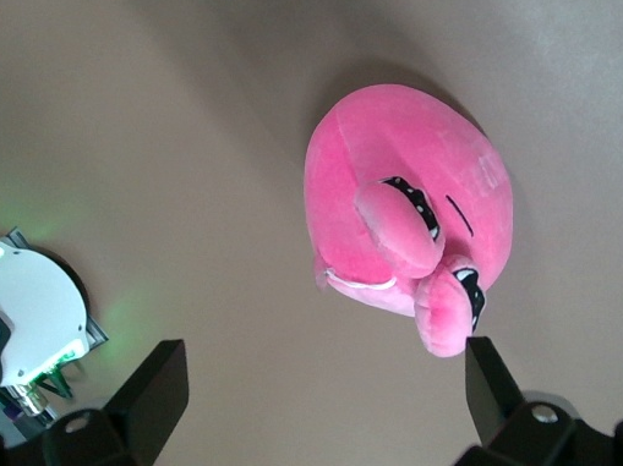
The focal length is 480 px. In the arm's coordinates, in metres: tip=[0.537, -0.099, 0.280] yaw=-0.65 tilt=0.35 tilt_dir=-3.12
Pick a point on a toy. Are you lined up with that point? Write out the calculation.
Toy: at (404, 210)
Where the gripper would land: (381, 236)
Gap right in the image: about 0.009 m
Gap up in the image: about 0.009 m
Image right, in the arm's axes = (cos(yaw), sin(yaw)) = (cos(-0.65), sin(-0.65)) = (0.796, -0.605)
Image up, in the arm's axes = (-sin(yaw), cos(yaw)) = (0.605, 0.796)
Move = gap right * image right + gap up * image up = 0.009 * (0.796, -0.605) + 0.009 * (0.605, 0.796) = (0.013, 0.002) m
Target = tip + move = (0.537, -0.099) + (0.013, 0.002) = (0.550, -0.097) m
Length of the move = sqrt(0.013^2 + 0.002^2) = 0.013 m
Lined up (within 0.02 m)? 0.013 < 0.02, so yes
